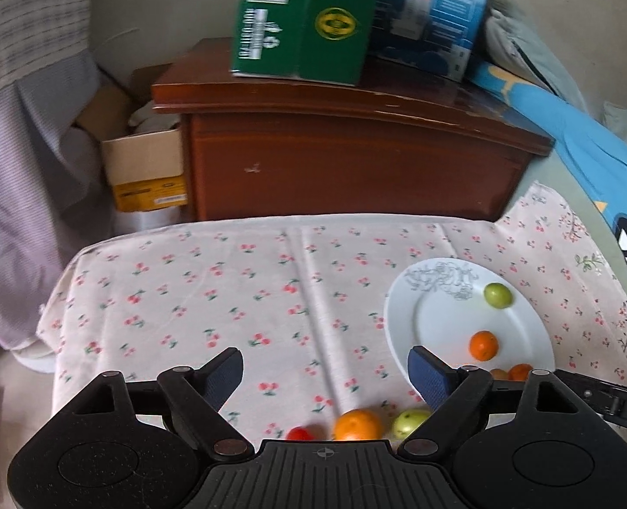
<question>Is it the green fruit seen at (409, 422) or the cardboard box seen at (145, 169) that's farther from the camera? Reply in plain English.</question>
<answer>I'd go with the cardboard box.</answer>
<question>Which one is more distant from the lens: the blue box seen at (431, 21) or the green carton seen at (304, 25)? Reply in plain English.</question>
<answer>Farther: the blue box</answer>
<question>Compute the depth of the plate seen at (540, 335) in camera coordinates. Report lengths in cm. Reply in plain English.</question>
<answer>Approximately 29.6 cm.</answer>
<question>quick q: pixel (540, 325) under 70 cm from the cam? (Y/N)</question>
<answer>Y</answer>
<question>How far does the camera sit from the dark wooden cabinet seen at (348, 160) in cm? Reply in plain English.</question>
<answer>The depth is 34.4 cm.</answer>
